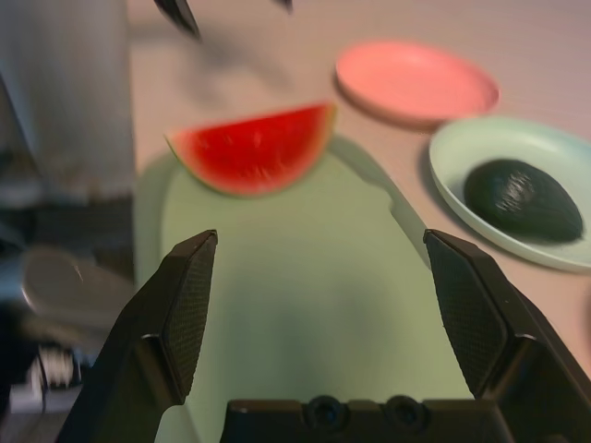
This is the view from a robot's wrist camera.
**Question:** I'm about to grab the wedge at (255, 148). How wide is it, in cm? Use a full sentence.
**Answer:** Edge to edge, the wedge at (255, 148) spans 5.8 cm.

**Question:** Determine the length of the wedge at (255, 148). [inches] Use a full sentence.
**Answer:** Physically, the wedge at (255, 148) is about 4.4 in in length.

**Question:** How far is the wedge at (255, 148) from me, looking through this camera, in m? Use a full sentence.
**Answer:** In camera coordinates, the wedge at (255, 148) has a depth of 0.284 m.

